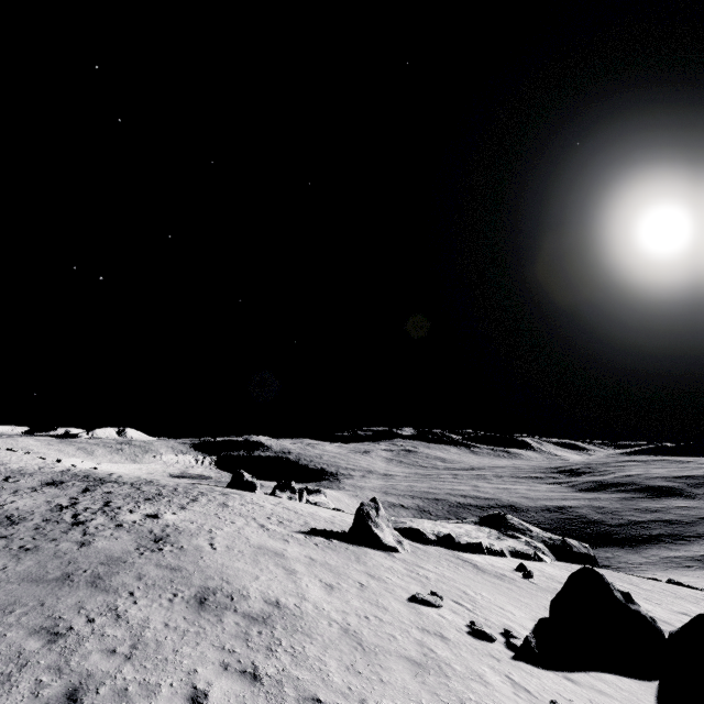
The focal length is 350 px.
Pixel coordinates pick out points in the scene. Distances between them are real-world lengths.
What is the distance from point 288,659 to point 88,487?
2724cm

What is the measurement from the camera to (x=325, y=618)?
9.61 meters

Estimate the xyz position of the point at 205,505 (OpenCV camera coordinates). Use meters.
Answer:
(-9.33, 9.75, 22.38)

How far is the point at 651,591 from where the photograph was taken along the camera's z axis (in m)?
26.2

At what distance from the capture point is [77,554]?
11922 millimetres

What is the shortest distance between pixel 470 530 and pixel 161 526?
98.8ft

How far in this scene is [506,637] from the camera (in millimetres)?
11383

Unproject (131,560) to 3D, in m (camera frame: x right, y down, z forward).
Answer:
(-7.32, 6.92, 11.68)

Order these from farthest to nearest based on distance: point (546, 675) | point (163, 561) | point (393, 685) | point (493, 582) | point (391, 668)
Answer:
point (493, 582) > point (163, 561) > point (546, 675) > point (391, 668) > point (393, 685)

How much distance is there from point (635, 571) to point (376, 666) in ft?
306

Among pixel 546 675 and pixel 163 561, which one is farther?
pixel 163 561

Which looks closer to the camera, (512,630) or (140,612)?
(140,612)

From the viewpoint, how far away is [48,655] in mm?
6652

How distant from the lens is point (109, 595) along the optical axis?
30.0ft

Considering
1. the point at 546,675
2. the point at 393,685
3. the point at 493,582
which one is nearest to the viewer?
the point at 393,685

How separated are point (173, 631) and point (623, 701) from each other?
11.5 metres

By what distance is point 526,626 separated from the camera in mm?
13008

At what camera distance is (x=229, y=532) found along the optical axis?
16281 millimetres

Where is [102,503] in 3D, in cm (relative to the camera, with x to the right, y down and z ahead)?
(-1479, 898, 2089)

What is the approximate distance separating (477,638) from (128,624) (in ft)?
31.4

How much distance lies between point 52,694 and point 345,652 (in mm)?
5502

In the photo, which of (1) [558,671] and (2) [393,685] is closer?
(2) [393,685]

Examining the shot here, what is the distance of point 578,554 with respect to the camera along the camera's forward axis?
35.3 m
